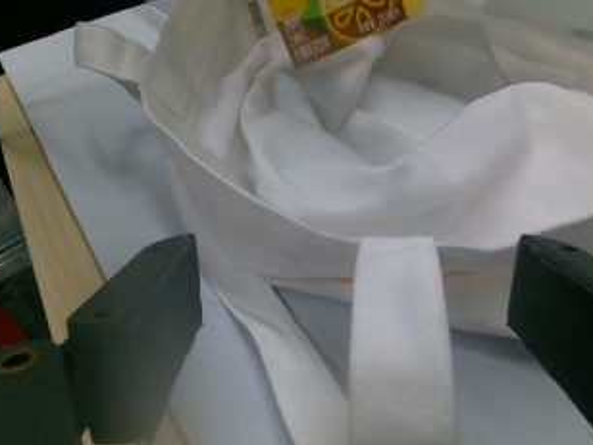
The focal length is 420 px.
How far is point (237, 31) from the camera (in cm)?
28.8
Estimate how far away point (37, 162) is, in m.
0.313
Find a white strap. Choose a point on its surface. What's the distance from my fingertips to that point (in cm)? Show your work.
Where the fingertips would meet: at (350, 255), depth ≈ 11.2 cm
White strap: at (401, 318), depth ≈ 10.3 cm
Forward = object depth − fingertip depth = 10.3 − 11.2 = -0.9 cm
Right of the fingertips ≈ 1.2 cm
Down from the fingertips ≈ 1.5 cm
Straight-line distance = √(forward² + right² + down²) = √((-0.9)² + 1.2² + 1.5²) = 2.1 cm
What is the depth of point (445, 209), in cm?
17.1
